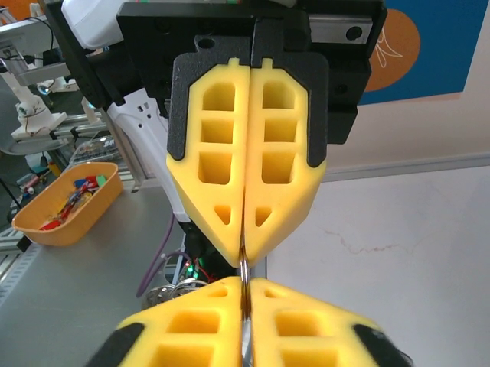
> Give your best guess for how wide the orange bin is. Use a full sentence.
The real-world width of the orange bin is close to 9.9 in.
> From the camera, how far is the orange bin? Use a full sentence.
Looking through the camera, the orange bin is about 29.3 in away.
